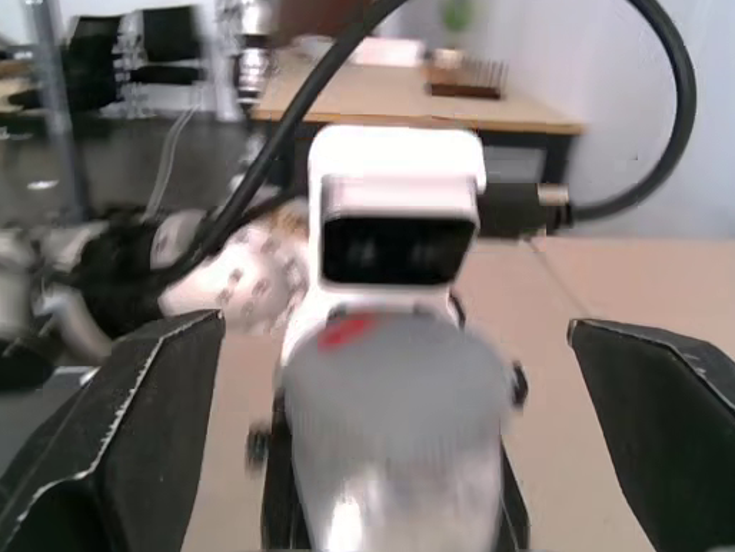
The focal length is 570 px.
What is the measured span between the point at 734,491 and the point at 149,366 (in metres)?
0.071

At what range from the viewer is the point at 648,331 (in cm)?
8.6

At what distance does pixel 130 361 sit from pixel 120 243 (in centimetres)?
20.8

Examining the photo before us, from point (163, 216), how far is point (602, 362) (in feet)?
0.749

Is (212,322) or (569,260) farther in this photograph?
(569,260)

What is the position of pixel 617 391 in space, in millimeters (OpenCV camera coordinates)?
(39, 18, 90)

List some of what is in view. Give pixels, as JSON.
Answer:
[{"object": "lid", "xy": [393, 391]}]

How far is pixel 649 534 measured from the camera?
0.082 m

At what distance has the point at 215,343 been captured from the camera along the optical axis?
0.322 feet

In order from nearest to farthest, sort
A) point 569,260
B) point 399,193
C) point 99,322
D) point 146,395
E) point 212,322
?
1. point 146,395
2. point 212,322
3. point 399,193
4. point 99,322
5. point 569,260

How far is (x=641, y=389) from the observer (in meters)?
0.083

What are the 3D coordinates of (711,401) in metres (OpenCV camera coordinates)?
(0.041, 0.015, 0.069)

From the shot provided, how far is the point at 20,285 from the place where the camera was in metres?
0.266

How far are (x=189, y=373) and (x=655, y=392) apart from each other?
2.63 inches

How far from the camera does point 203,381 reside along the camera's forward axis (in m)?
0.091

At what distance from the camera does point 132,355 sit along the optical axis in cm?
7.3

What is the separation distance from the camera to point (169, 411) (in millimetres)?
74
